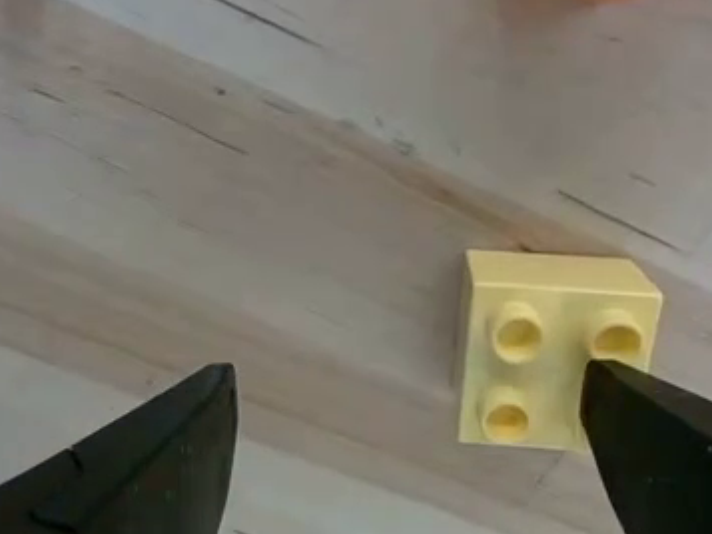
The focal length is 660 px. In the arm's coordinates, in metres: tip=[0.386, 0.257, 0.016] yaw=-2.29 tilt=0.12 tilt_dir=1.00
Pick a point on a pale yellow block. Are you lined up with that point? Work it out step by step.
Pale yellow block: at (553, 349)
Spot straight below the gripper: (433, 340)
Offset right in the picture ≈ 0.020 m
Offset up in the picture ≈ 0.008 m
Picture right, in the arm's axes = (cos(yaw), sin(yaw)) = (cos(-2.29), sin(-2.29)) = (-0.659, -0.752)
Picture up, in the arm's axes = (-sin(yaw), cos(yaw)) = (0.752, -0.659)
Move = offset right × picture right + offset up × picture up = 0.020 × (-0.659, -0.752) + 0.008 × (0.752, -0.659) = (-0.007, -0.020) m
Target = tip + move = (0.386, 0.257) + (-0.007, -0.020) = (0.379, 0.237) m
Length of the move = √((-0.007)² + (-0.020)²) = 0.021 m
Lined up (within 0.02 m)? 0.021 ≥ 0.02, so no
